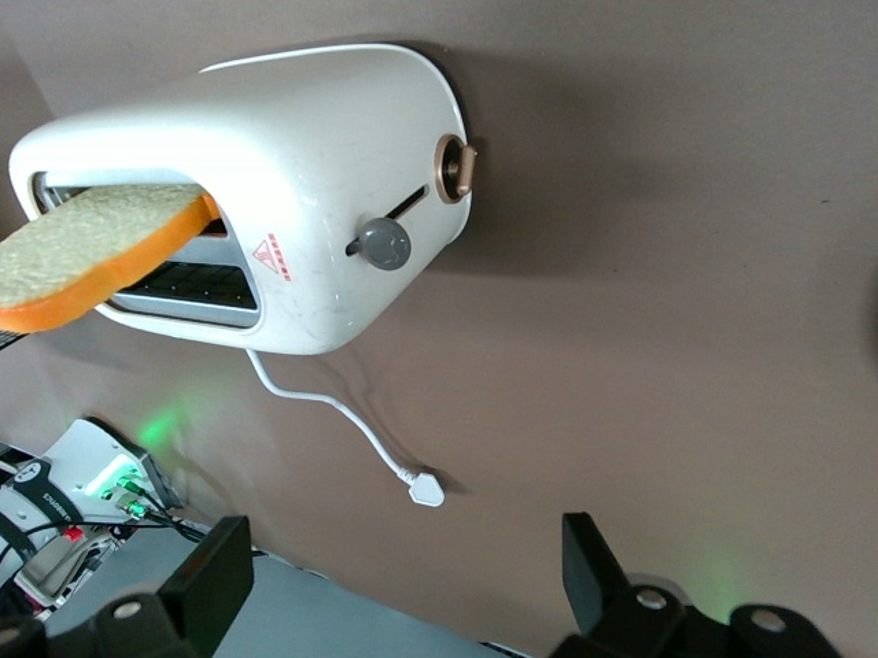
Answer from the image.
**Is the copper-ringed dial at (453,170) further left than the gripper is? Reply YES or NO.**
NO

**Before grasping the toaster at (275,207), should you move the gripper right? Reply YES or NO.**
NO

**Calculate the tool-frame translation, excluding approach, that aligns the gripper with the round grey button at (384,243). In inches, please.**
left 0.7 in; up 3.2 in

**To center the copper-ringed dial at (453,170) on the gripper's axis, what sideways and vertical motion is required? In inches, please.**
right 0.5 in; up 4.9 in

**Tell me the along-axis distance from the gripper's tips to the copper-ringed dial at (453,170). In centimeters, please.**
16.9 cm

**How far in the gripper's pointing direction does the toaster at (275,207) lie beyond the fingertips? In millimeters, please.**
79 mm

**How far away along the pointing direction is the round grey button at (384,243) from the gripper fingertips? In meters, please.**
0.083 m

